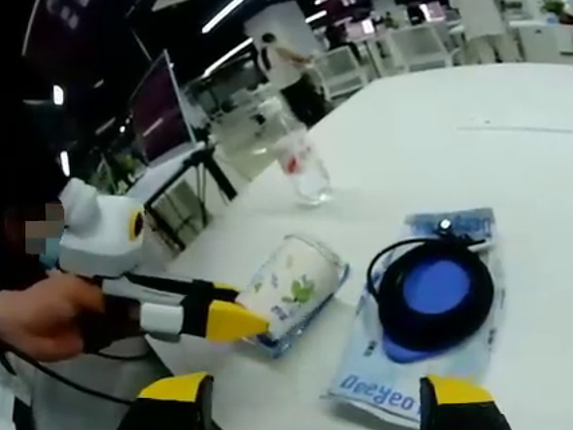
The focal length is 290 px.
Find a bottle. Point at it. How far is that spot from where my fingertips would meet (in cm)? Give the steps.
Where the fingertips would meet: at (331, 362), depth ≈ 12.8 cm
Bottle: at (297, 157), depth ≈ 39.4 cm
Forward = object depth - fingertip depth = 39.4 - 12.8 = 26.6 cm
Right of the fingertips ≈ -2.6 cm
Down from the fingertips ≈ -18.3 cm
Distance = √(forward² + right² + down²) = √(26.6² + (-2.6)² + (-18.3)²) = 32.4 cm
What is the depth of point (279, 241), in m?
0.419
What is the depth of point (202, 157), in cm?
57.0
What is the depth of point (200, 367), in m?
0.300
